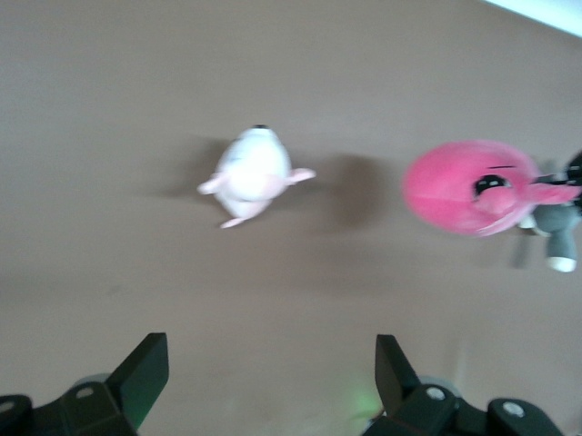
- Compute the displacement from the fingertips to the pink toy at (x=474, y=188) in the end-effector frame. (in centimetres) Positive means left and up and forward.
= -26.4, +8.0, +33.9
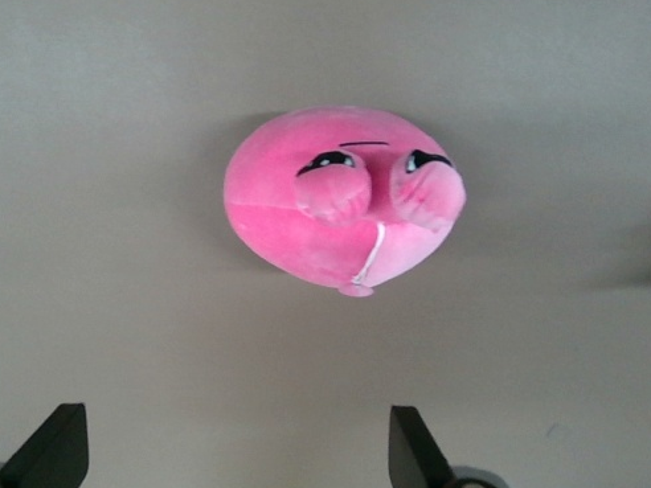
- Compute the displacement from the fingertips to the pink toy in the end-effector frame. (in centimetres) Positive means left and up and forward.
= -5.3, +7.7, +14.4
